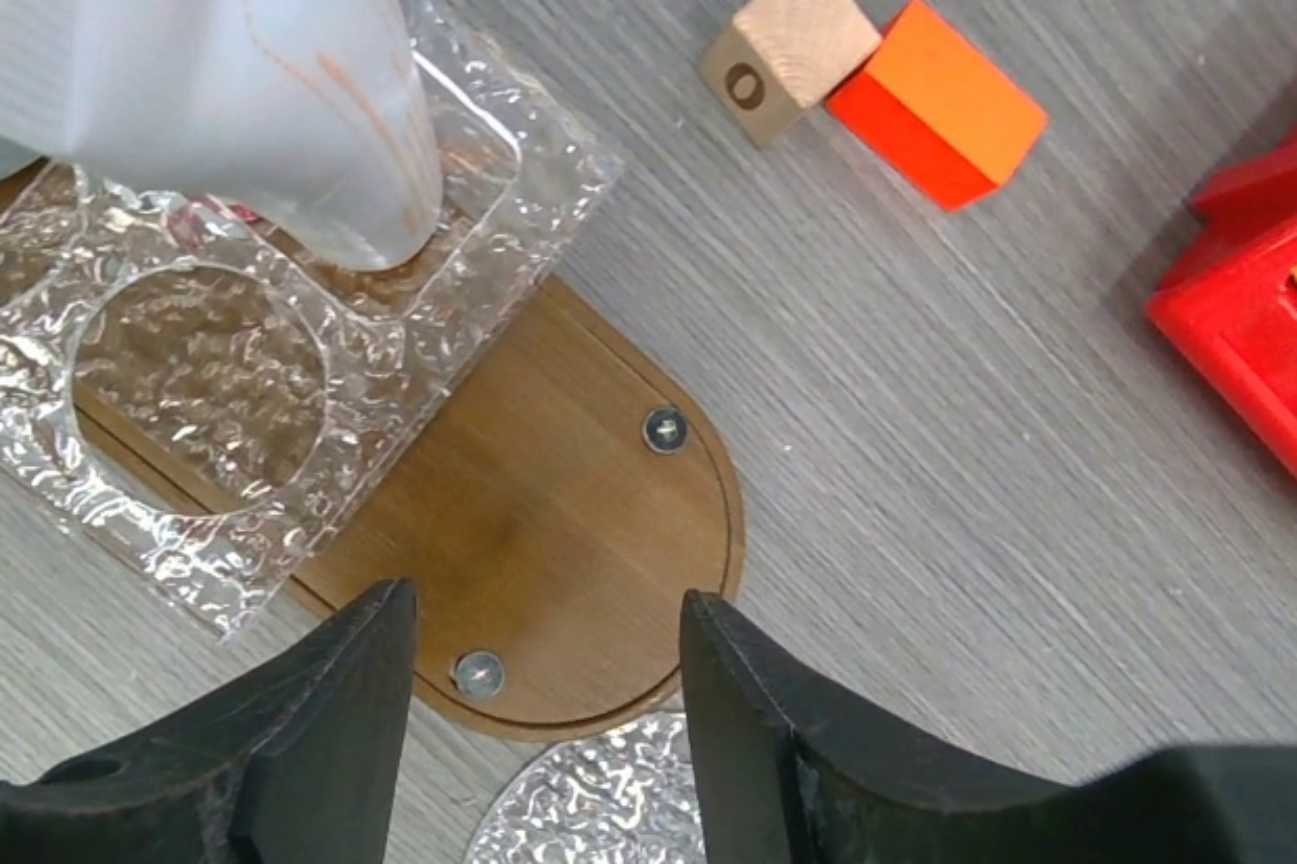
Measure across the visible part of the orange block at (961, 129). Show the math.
Physical span: about 4.9 cm
Edge pixels: (875, 55), (1012, 172)
Span in the image = sqrt((1012 - 875)^2 + (172 - 55)^2) = 180 px
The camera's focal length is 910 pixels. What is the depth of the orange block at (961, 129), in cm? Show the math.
Depth = focal length * physical span / span in the image = 910 * 4.9 / 180 = 24.8 cm
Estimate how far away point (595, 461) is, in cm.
22.6
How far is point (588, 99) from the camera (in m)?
0.250
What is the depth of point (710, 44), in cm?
25.5
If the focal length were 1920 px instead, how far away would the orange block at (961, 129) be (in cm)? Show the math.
Depth = focal length * physical span / span in the image = 1920 * 4.9 / 180 = 52.3 cm
